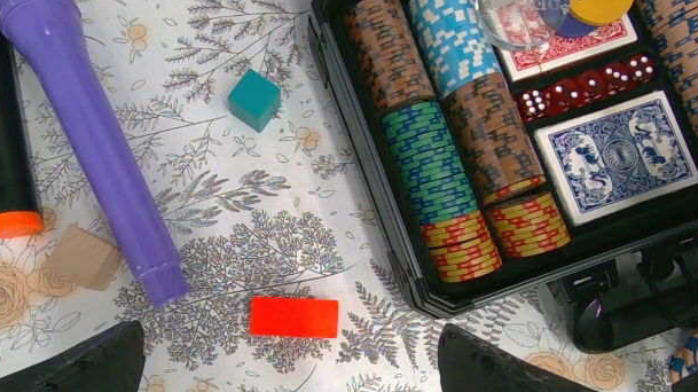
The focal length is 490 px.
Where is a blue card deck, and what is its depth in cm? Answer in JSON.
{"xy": [617, 153], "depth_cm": 31.1}
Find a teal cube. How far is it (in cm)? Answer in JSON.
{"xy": [256, 95], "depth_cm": 31.2}
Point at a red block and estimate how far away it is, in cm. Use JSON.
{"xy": [285, 316], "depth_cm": 30.8}
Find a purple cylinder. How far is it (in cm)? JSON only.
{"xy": [39, 17], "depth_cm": 29.5}
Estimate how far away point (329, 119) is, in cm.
33.7
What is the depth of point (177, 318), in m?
0.32
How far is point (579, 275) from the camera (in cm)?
28.5
